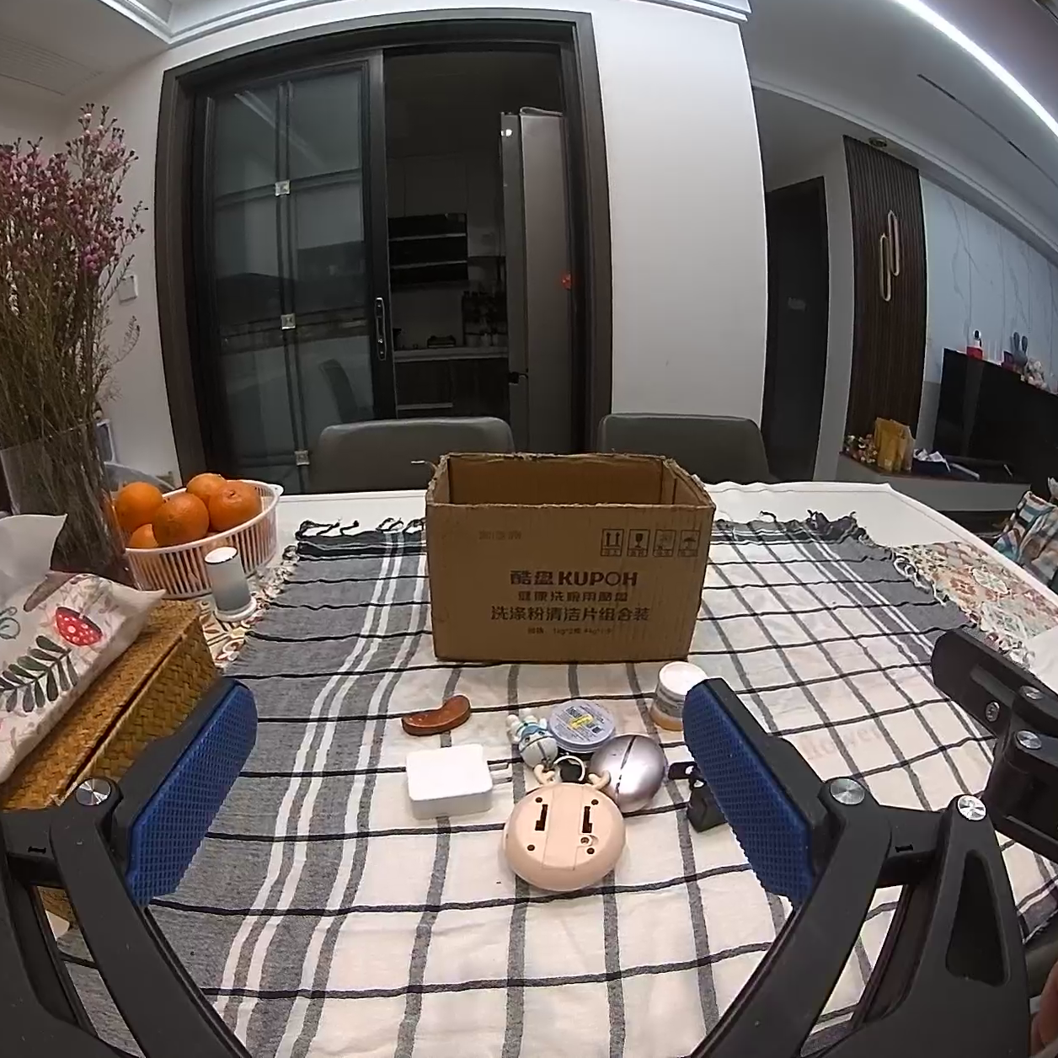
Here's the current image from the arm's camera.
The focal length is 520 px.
(1) Tell me if the cardboard box would slide into a 37 cm opening without touching the sides. (yes/no)
Solution: Yes.
(2) How far off is the cardboard box from whoever took this picture? Tell me briefly.
Solution: Roughly 39.2 cm.
(3) Tell me the distance between the camera and the white charger. Tell me briefly.
Solution: Its depth is about 30.5 cm.
